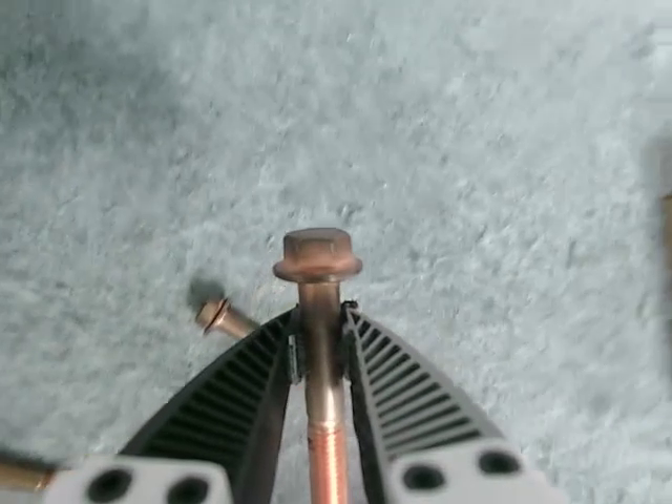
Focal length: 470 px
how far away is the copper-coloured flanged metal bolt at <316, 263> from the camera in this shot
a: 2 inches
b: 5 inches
b
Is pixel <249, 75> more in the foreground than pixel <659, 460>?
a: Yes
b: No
a
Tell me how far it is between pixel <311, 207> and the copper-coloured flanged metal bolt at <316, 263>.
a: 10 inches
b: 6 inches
b
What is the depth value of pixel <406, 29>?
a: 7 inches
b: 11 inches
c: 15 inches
b
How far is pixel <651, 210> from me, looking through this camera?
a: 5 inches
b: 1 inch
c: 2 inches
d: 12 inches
d
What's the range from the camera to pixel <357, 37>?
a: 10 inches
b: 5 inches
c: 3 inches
a
